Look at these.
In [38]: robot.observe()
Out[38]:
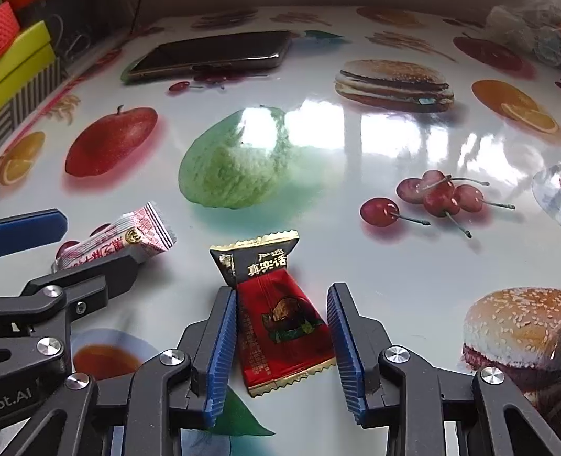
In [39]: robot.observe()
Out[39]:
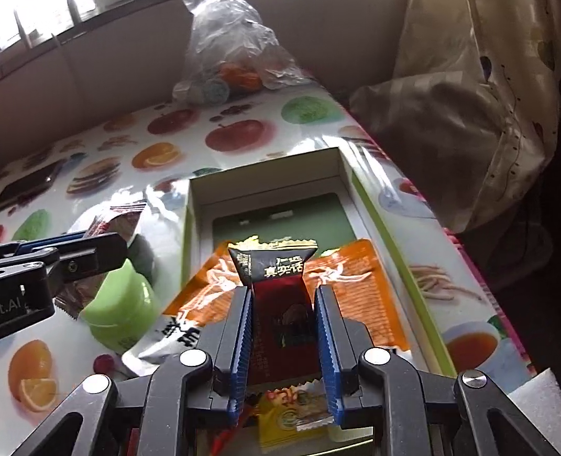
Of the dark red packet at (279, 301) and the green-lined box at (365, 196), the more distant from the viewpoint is the green-lined box.
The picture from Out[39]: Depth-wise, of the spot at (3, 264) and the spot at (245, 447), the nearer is the spot at (3, 264).
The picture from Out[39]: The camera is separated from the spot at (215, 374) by seventy-six millimetres.
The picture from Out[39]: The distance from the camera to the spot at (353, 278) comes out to one hundred ninety-nine millimetres.
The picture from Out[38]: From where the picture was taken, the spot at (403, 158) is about one hundred seventy-one millimetres away.
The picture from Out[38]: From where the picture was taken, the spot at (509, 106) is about one hundred ninety-four millimetres away.
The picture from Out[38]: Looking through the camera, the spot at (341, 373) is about ninety millimetres away.
